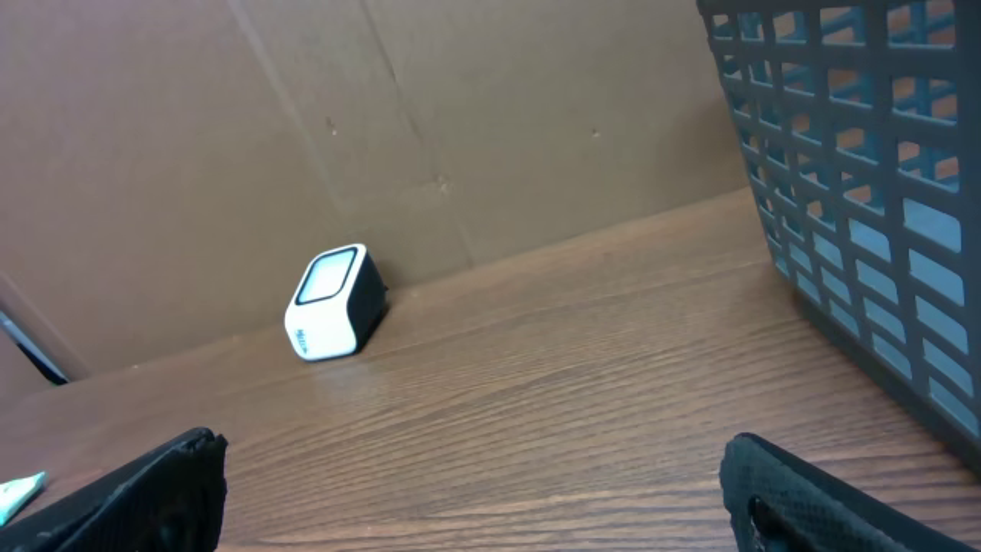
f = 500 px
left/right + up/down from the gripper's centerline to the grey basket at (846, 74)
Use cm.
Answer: 14.2 centimetres to the right, 6.2 centimetres up
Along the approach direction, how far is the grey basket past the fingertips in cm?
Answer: 14.0 centimetres
